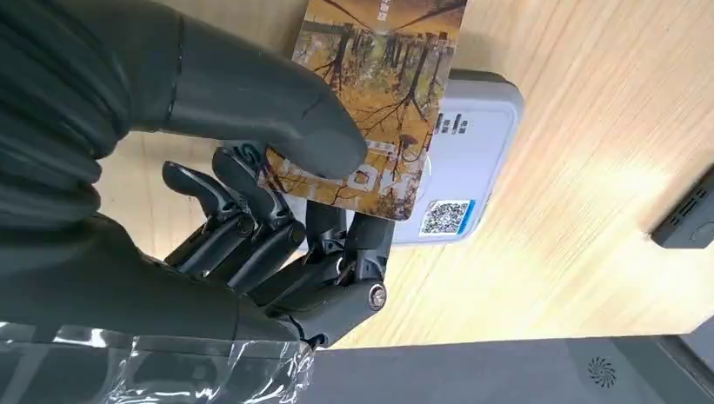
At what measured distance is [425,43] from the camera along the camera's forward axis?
0.125 metres

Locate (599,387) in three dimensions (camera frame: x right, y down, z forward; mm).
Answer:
(785, 603, 1199)

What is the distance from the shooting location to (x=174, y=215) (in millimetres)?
192

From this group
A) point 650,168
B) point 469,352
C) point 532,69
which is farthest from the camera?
point 469,352

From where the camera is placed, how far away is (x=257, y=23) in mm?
144

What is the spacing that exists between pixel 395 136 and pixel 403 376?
1960mm

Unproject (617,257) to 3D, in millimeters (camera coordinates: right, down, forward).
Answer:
(213, 46, 306)

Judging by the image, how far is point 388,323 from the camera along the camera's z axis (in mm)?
278

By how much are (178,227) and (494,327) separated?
27.1cm

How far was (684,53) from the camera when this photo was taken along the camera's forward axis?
194 mm

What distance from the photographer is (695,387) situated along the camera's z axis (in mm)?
1072

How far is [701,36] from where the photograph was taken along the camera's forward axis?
0.622ft

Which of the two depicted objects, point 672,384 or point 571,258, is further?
point 672,384

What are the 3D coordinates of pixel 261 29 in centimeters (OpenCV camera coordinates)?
(-3.7, -6.7, 14.6)

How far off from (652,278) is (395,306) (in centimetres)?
25.6

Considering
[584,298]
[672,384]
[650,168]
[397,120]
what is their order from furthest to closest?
[672,384], [584,298], [650,168], [397,120]

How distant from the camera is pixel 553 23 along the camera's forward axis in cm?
16.5

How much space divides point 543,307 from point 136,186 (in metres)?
0.326

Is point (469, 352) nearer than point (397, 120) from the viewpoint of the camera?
No

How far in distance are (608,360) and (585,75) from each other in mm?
1323

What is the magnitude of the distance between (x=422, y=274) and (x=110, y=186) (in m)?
0.186

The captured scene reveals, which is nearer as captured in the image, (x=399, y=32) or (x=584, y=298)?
(x=399, y=32)

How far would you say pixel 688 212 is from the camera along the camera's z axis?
10.64 inches
